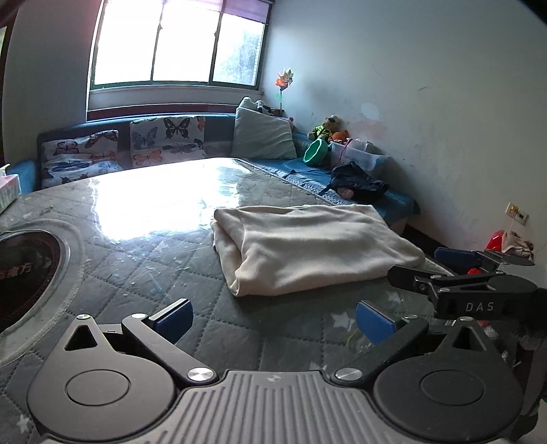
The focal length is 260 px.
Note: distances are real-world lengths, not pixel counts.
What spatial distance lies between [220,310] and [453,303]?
193 mm

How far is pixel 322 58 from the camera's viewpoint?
206.1cm

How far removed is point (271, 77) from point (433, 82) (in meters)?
1.979

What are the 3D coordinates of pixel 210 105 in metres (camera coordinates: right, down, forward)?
(-0.686, -1.435, 2.361)

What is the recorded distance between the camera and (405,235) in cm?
187.9

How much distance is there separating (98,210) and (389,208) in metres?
1.546

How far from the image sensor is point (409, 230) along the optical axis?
186.7 centimetres

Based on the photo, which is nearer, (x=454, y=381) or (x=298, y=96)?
(x=454, y=381)

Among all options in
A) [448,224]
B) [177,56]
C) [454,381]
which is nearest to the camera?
[454,381]

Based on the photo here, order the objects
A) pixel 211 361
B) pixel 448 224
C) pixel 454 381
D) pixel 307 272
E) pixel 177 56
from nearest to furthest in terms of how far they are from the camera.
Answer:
1. pixel 454 381
2. pixel 211 361
3. pixel 307 272
4. pixel 448 224
5. pixel 177 56

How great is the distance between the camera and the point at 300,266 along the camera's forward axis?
10.97 inches

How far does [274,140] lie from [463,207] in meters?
1.701

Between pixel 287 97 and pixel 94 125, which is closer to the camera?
pixel 94 125

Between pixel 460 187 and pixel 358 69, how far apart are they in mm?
1345

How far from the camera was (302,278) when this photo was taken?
261 millimetres

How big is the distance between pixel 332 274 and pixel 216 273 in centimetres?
12.8

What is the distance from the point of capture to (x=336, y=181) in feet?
5.067

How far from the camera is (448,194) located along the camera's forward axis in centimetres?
156.0

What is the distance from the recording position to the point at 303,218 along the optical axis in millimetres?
363

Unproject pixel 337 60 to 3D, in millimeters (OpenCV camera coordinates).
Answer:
(598, -1734, 1944)

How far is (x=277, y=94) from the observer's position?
2685 millimetres

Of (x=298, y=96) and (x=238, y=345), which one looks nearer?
(x=238, y=345)

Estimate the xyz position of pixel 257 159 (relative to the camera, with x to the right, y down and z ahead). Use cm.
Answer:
(-14.7, -69.1, 210.2)
